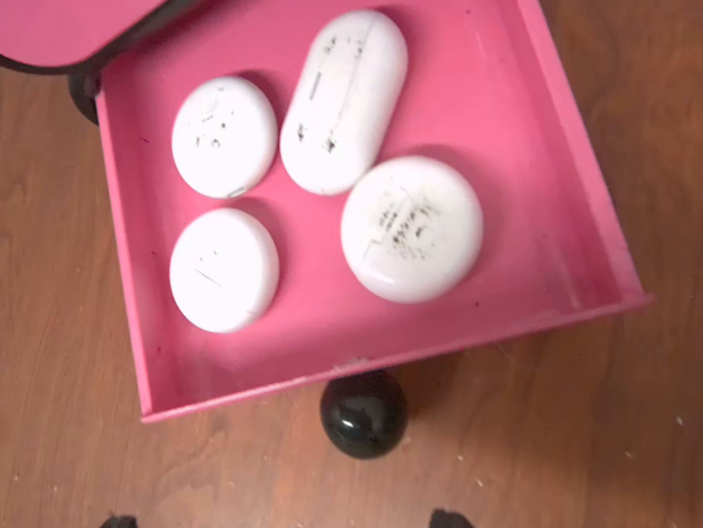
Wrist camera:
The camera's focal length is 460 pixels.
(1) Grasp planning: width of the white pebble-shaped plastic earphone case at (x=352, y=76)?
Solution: roughly 3.8 cm
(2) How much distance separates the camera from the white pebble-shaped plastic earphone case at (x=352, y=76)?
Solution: roughly 17.2 cm
